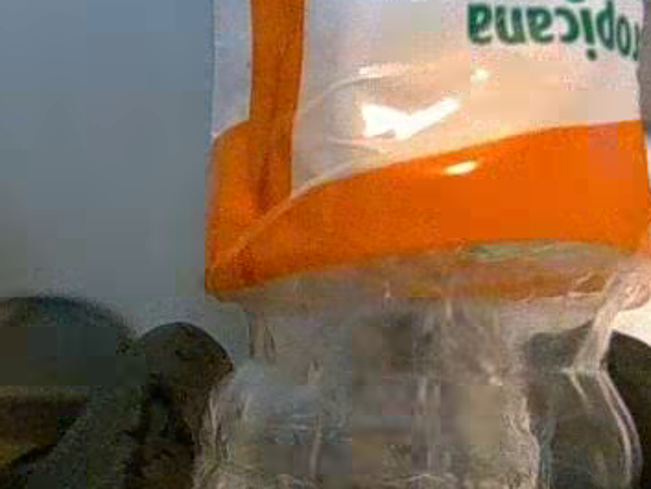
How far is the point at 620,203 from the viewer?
0.226ft

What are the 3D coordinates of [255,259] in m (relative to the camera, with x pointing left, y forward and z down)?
(0.007, 0.074, 0.002)

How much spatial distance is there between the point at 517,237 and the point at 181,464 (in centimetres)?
4.1

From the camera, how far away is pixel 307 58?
73mm

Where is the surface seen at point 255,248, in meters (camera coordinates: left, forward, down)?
(0.007, 0.074, 0.000)

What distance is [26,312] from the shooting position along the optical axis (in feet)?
2.571

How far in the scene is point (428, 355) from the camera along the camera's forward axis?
70 millimetres

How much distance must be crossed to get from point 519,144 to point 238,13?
3.3cm

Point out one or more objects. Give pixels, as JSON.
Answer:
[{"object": "clear plastic bottle", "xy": [425, 95]}]

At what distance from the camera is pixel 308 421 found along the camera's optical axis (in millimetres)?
74

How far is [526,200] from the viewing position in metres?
0.067

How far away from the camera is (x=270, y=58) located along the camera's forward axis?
3.02 inches

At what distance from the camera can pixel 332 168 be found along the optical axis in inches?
2.73

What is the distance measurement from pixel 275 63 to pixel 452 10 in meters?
0.018
